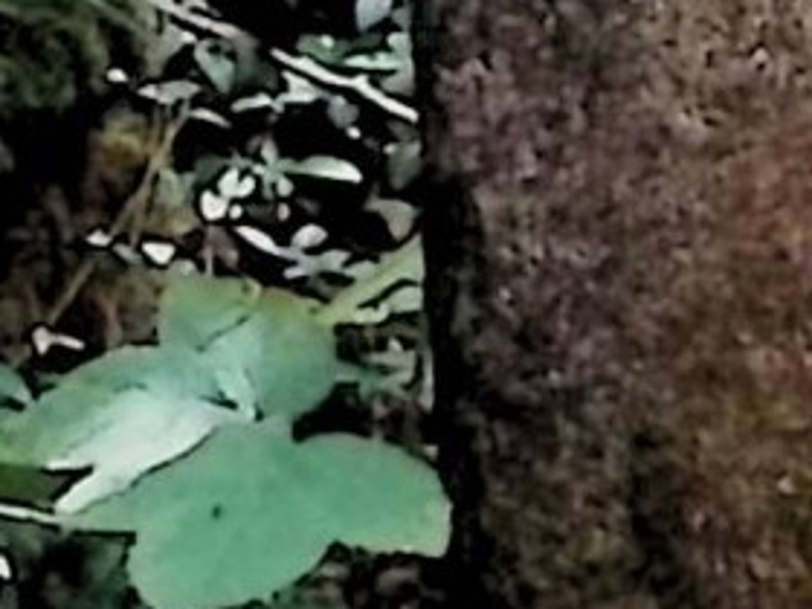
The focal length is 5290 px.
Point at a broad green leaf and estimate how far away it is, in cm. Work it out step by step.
Location: (268, 514)
Edges: (102, 529), (439, 482)
Apparent span = sqrt((439 - 102)^2 + (529 - 482)^2) = 340 px
True span: about 10.1 cm
Depth = focal length * true span / apparent span = 5290 * 10.1 / 340 = 157.1 cm
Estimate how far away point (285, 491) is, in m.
1.593
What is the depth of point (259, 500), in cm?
159.1
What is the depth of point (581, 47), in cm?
173.1
